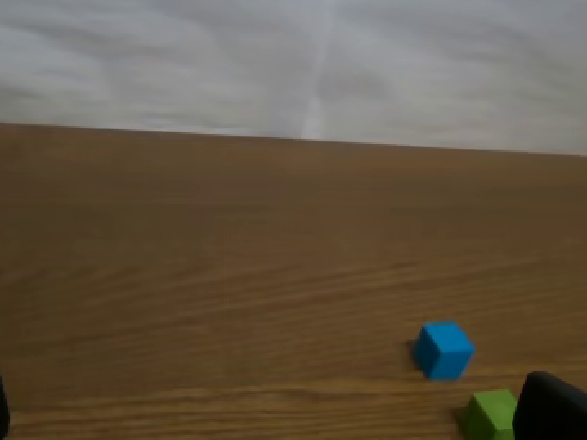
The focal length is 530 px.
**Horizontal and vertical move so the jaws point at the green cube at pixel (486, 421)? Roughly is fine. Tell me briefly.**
Correction is 126 millimeters to the right and 176 millimeters down.

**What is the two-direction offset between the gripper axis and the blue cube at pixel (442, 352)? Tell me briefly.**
Go 110 millimeters to the right and 166 millimeters down.

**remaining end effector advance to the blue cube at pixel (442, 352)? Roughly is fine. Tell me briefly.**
It's 206 millimeters.

